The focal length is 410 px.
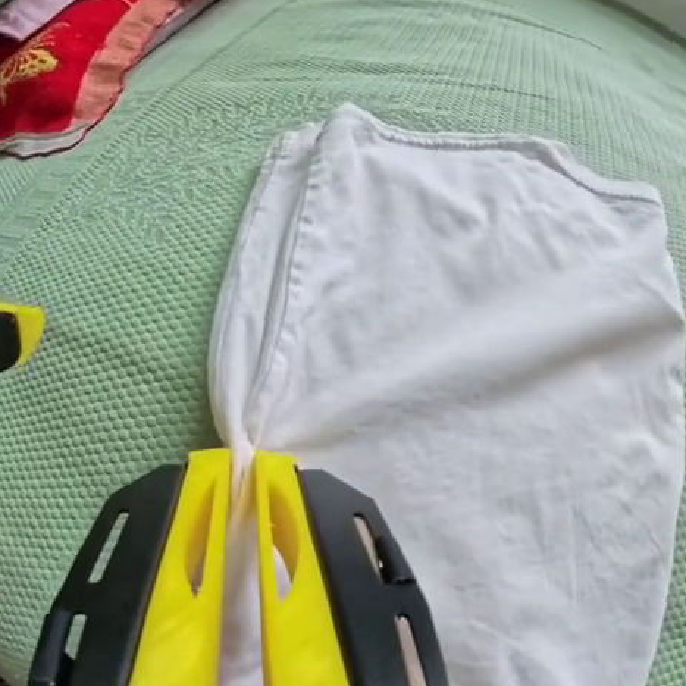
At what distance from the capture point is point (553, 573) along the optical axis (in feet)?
0.58

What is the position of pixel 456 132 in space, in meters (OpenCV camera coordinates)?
(0.096, -0.175, 0.328)

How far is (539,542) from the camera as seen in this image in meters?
0.18

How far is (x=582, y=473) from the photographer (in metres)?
0.20

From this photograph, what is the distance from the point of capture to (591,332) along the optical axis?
241 millimetres

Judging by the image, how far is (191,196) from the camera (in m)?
0.29

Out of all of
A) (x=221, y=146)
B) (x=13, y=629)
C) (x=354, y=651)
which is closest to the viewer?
(x=354, y=651)

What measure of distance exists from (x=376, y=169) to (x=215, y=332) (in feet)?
0.53

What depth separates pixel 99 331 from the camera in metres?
0.24

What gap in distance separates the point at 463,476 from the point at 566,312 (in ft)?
0.41

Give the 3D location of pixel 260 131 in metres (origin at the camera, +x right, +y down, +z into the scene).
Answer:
(-0.060, -0.183, 0.336)

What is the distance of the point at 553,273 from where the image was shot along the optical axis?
0.851 feet

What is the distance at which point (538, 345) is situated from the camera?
23.4 cm

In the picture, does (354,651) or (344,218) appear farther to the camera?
(344,218)

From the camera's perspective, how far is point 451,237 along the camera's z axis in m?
0.27

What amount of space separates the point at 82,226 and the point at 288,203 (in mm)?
175

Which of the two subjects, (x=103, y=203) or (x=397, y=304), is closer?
(x=397, y=304)

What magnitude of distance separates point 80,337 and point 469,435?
244mm

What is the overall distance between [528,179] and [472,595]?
0.29 metres

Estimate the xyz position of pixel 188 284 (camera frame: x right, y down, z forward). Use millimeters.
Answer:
(-94, -40, 251)

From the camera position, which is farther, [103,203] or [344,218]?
[103,203]

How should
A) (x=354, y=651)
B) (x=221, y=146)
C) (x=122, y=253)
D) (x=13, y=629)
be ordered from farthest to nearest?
(x=221, y=146) > (x=122, y=253) > (x=13, y=629) > (x=354, y=651)

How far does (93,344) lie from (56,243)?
0.12m
